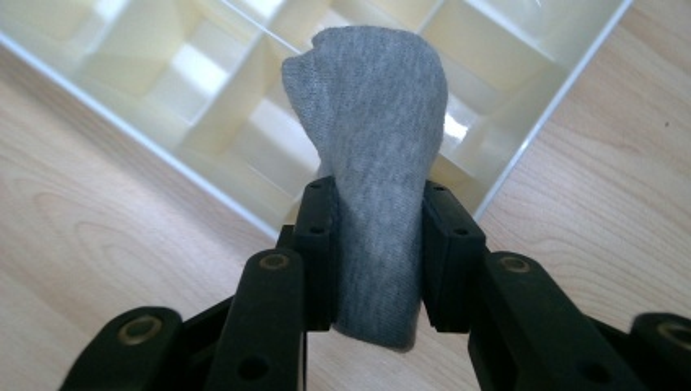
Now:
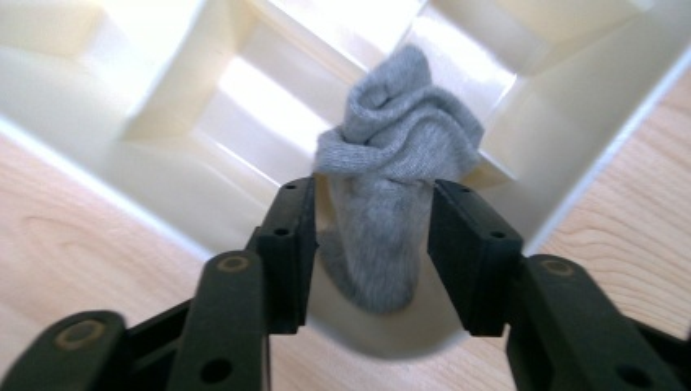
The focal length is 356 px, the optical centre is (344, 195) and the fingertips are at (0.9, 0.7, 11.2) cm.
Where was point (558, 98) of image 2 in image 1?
[505, 124]
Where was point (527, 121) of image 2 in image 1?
[484, 142]
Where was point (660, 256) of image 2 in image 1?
[614, 264]
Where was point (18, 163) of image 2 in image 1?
[80, 178]
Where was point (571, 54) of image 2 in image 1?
[513, 96]
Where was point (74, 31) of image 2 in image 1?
[146, 78]
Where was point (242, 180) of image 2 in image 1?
[262, 190]
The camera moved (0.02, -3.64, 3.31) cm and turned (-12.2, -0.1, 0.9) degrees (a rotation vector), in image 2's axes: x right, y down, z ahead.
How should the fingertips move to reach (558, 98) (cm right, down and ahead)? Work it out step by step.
Match in image 1: (505, 124)
Lens distortion: small
Corrected for the turn = (505, 124) rotated by (12.2, 0.1, -0.9) degrees = (515, 37)
Parallax in y = 37 - 98 = -61 px
Pixels from centre = 37 - 195 = -158 px
Depth = (focal length * move down - pixels from centre * move ahead) / parallax = (356 * (-3.64) - (-158) * 3.31) / (-61) = (-1295.84 - (-522.98)) / (-61) = -772.86 / (-61) = 12.7 cm
Right of the camera = (x - centre x) * depth / focal length = (558 - 344) * 12.7 / 356 = 7.6 cm
Down from the camera = (y - centre y) * depth / focal length = (98 - 195) * 12.7 / 356 = -3.5 cm
Offset = (right, down, depth) - fingertips = (7.6, -3.5, 12.7) - (0.9, 0.7, 11.2) = (6.7, -4.2, 1.5) cm
Would the fingertips close on that exact spot? no
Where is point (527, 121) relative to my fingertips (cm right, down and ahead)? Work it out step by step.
Match in image 1: (484, 142)
Lens distortion: small
Corrected for the turn = (484, 142) rotated by (12.2, 0.1, -0.9) degrees = (491, 58)
Parallax in y = 58 - 121 = -63 px
Pixels from centre = 58 - 195 = -137 px
Depth = (focal length * move down - pixels from centre * move ahead) / parallax = (356 * (-3.64) - (-137) * 3.31) / (-63) = (-1295.84 - (-453.47)) / (-63) = -842.37 / (-63) = 13.4 cm
Right of the camera = (x - centre x) * depth / focal length = (527 - 344) * 13.4 / 356 = 6.9 cm
Down from the camera = (y - centre y) * depth / focal length = (121 - 195) * 13.4 / 356 = -2.8 cm
Offset = (right, down, depth) - fingertips = (6.9, -2.8, 13.4) - (0.9, 0.7, 11.2) = (6.0, -3.5, 2.2) cm
Would the fingertips close on that exact spot? no
